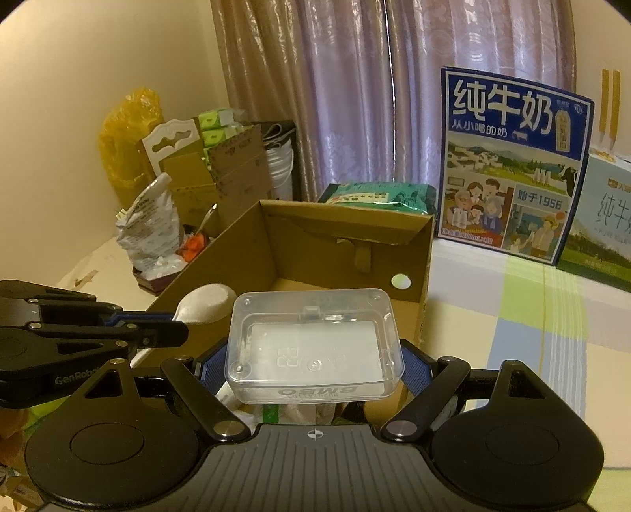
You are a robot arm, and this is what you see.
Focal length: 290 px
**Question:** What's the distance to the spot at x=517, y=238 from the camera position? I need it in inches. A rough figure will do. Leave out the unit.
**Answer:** 15

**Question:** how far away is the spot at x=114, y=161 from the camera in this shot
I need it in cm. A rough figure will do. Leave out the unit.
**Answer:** 105

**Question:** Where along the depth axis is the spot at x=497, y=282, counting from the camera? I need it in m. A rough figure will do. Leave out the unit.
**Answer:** 0.37

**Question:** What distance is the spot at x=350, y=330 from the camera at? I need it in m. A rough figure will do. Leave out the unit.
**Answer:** 0.12

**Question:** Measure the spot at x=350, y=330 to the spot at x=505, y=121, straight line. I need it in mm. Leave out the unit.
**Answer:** 366

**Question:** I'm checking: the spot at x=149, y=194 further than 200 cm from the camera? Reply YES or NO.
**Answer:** NO

